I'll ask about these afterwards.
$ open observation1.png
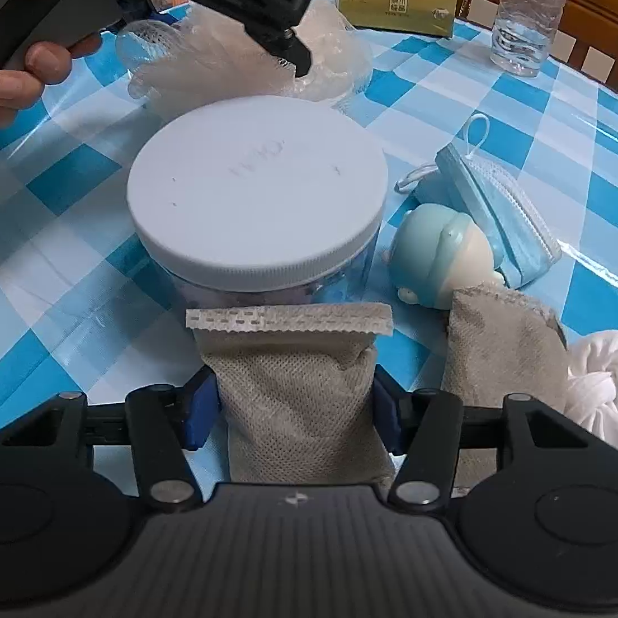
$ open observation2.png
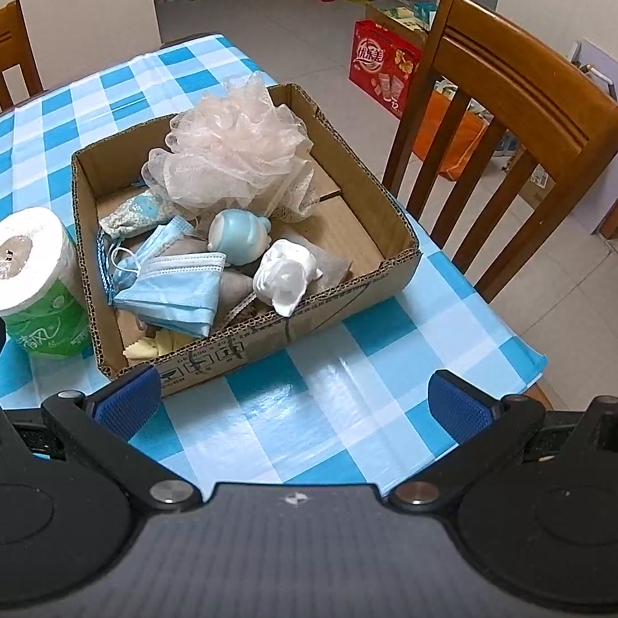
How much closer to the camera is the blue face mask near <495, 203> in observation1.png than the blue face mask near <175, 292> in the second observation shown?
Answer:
8.0 cm
